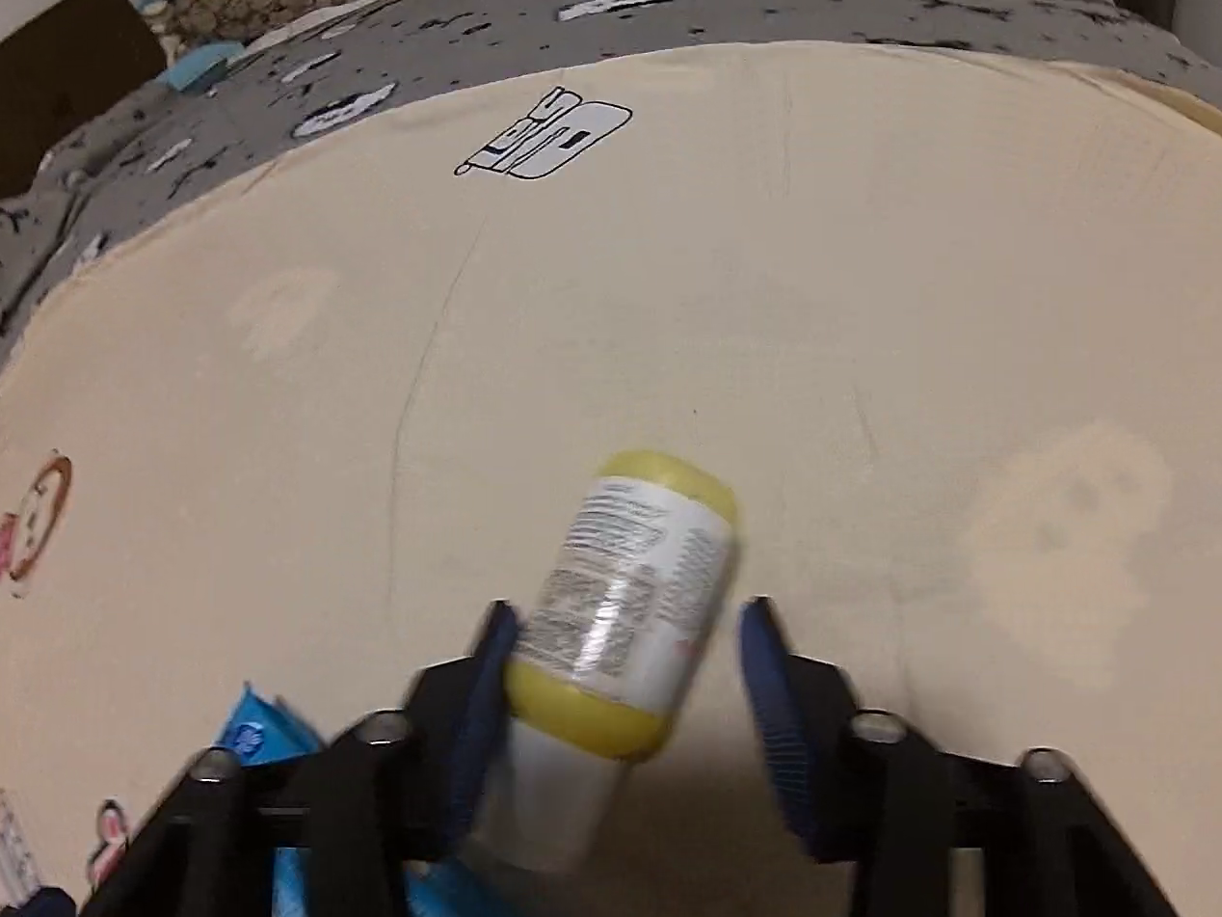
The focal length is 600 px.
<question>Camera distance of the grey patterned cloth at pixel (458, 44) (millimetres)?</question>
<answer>about 380 mm</answer>
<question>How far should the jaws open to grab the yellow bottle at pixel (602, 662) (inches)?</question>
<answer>about 1.2 in</answer>
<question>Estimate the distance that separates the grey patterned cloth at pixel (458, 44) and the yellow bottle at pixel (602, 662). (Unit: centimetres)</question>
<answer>about 49.4 cm</answer>
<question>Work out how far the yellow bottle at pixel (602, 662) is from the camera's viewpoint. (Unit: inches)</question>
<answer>about 3.7 in</answer>
